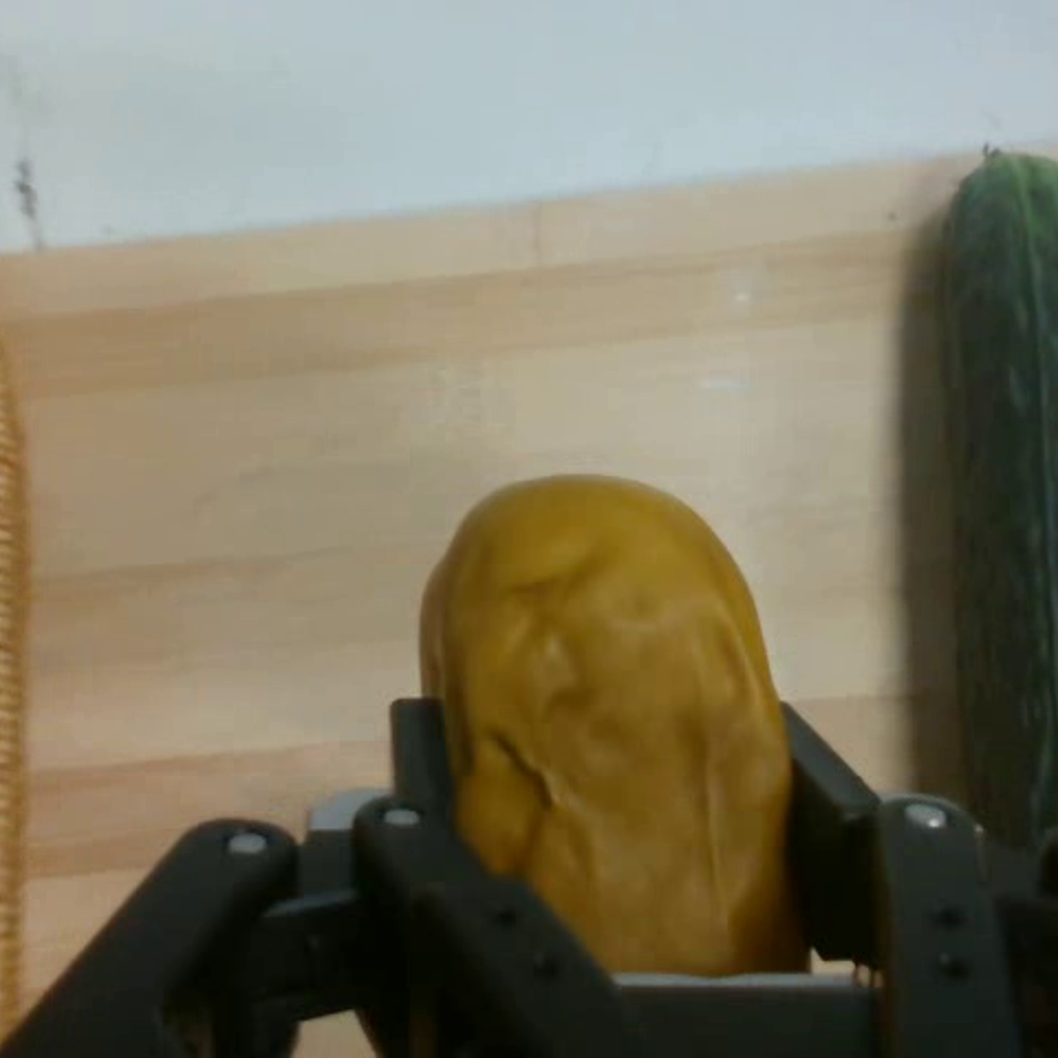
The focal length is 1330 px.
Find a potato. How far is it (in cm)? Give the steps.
Pixel: (618, 717)
Edges: (449, 745), (780, 713)
Size in pixels = √((780 − 449)² + (745 − 713)²) = 333 px
Real size ≈ 3.9 cm
Distance from the camera = focal length × real size ÷ size in pixels = 1330 × 3.9 ÷ 333 = 15.6 cm
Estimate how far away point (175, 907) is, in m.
0.121
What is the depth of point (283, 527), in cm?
32.9
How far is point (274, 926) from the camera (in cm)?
12.7
